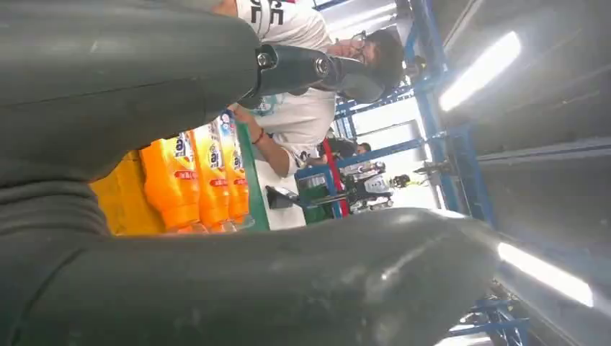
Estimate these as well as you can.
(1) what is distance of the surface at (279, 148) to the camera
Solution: The depth is 112.9 centimeters.
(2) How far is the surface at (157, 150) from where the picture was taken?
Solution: That's 40.2 centimeters.
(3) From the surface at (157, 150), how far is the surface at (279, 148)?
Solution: Close to 73.5 centimeters.
